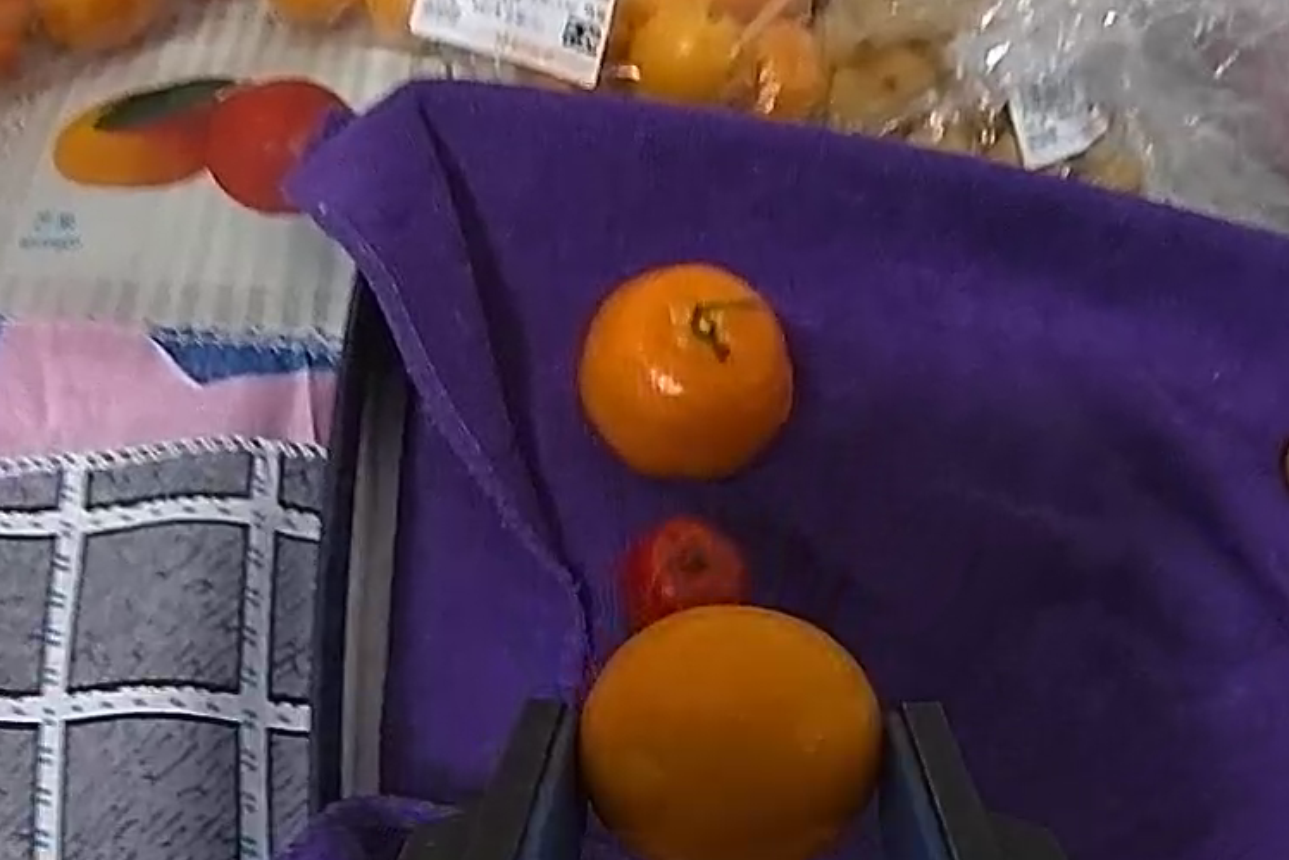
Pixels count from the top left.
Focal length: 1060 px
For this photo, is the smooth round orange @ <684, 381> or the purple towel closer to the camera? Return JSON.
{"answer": "smooth round orange"}

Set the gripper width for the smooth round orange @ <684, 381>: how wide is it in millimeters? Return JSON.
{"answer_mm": 41}

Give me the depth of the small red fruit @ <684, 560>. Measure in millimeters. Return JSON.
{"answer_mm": 194}

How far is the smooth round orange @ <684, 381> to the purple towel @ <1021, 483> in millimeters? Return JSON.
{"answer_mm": 96}

